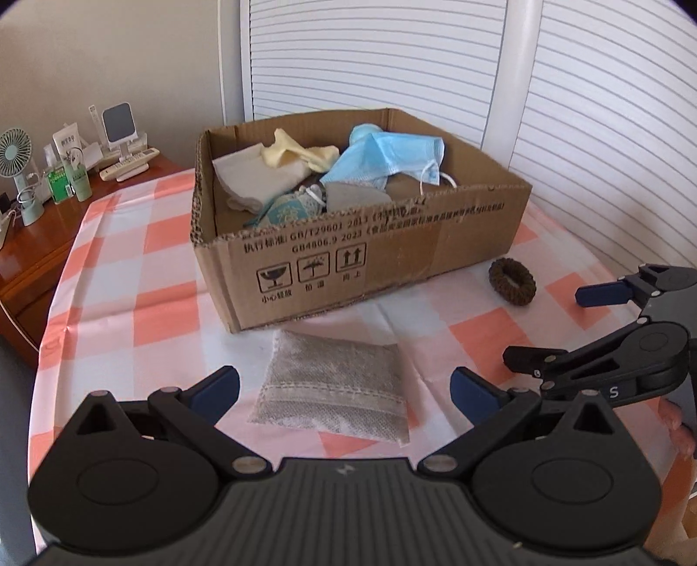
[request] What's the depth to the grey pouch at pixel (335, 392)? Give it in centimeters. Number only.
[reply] 16.9
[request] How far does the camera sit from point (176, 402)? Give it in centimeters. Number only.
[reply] 8.2
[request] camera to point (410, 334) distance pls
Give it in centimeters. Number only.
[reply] 21.9
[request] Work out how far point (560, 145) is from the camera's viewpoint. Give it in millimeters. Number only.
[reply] 348
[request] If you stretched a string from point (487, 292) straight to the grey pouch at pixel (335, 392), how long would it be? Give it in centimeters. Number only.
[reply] 15.7
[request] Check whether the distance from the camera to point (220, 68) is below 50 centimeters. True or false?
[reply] false
